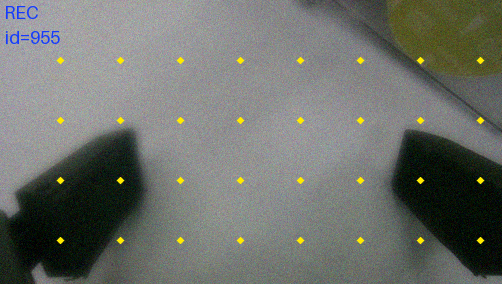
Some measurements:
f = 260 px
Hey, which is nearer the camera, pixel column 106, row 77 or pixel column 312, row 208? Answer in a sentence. Pixel column 312, row 208 is nearer.
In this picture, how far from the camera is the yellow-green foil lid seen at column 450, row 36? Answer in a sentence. The yellow-green foil lid seen at column 450, row 36 sits about 9.4 centimetres away.
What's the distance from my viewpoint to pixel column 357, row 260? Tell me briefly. 8.8 centimetres.
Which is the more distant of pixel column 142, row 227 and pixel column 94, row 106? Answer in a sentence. It would be pixel column 94, row 106.
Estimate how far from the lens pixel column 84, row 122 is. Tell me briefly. Maybe 10.3 centimetres.
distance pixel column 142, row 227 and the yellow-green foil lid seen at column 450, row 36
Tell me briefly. Around 12.9 centimetres.
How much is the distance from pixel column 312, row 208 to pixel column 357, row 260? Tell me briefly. 2.2 centimetres
